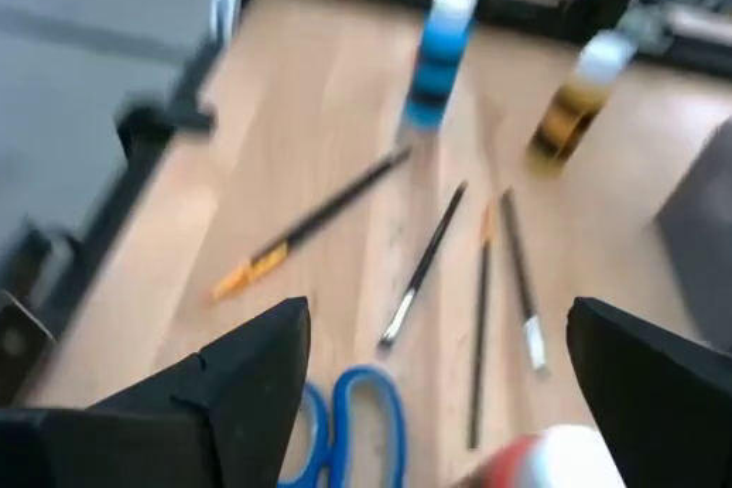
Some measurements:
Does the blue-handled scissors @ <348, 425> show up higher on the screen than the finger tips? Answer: No.
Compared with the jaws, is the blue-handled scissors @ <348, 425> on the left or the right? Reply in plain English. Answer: Left, I think.
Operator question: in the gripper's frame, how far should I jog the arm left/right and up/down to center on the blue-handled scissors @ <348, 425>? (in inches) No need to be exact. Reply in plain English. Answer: Shift 1 in to the left and 4 in down.
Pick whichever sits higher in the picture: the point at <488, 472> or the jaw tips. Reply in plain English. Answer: The jaw tips are higher in the picture.
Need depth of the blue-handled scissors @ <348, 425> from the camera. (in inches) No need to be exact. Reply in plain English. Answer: That's 8 in.
